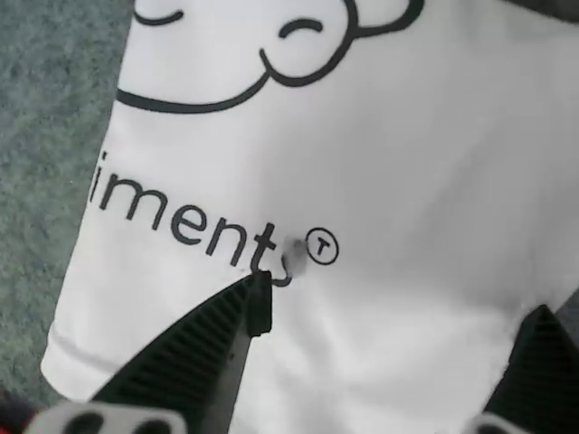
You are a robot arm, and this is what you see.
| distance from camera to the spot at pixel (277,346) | 16.8 centimeters |
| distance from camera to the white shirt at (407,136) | 13.8 centimeters |
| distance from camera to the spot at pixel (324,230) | 15.4 centimeters |
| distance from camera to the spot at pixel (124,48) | 16.1 centimeters |
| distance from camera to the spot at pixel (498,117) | 12.5 centimeters |
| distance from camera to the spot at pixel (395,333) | 15.2 centimeters |
